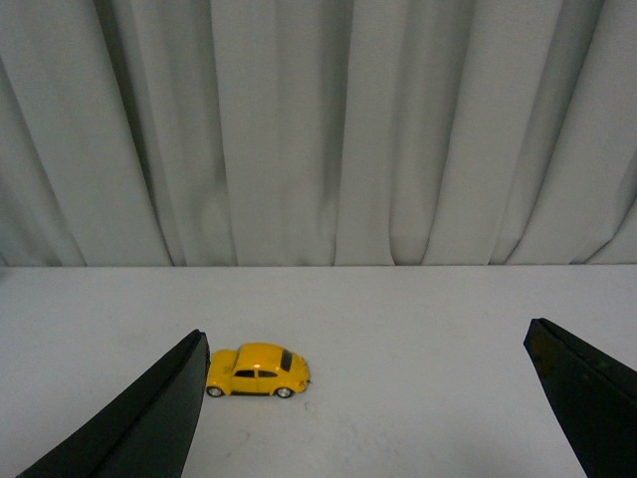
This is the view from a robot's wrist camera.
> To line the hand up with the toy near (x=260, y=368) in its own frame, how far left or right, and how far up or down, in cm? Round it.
6 cm left, 20 cm down
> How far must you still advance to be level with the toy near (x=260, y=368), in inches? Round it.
7 in
